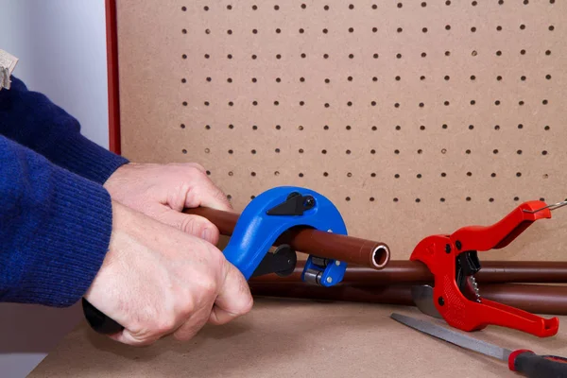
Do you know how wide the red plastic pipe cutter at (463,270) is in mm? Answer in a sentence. It's about 107 millimeters across.
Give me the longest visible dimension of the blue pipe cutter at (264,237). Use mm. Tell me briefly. around 187 millimeters
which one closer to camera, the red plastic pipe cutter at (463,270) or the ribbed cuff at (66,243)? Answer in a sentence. That's the ribbed cuff.
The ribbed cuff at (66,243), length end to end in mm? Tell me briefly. Looks like 79 millimeters.
